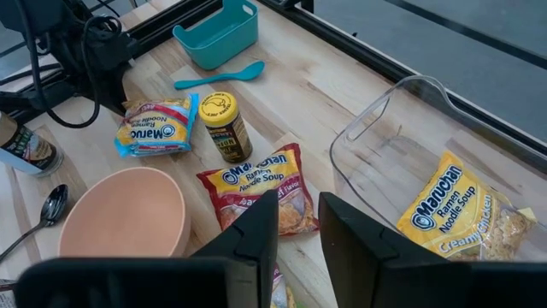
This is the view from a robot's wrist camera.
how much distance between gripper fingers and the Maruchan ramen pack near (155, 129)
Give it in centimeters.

36.9cm

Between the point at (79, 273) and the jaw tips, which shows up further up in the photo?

the jaw tips

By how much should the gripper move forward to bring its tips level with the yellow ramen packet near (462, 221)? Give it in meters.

0.147m

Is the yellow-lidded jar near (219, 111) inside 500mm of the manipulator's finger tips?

yes

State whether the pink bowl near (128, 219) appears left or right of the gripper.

left

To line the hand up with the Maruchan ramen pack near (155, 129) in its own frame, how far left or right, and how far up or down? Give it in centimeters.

19.0cm left / 5.5cm down

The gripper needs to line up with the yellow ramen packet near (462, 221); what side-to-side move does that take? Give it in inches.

7.3in right

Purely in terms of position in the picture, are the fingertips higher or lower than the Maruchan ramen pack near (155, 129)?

lower

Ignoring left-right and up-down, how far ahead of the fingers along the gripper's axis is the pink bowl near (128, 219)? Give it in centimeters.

22.3cm

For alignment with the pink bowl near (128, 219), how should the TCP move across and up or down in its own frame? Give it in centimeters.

20.7cm left / 15.7cm down

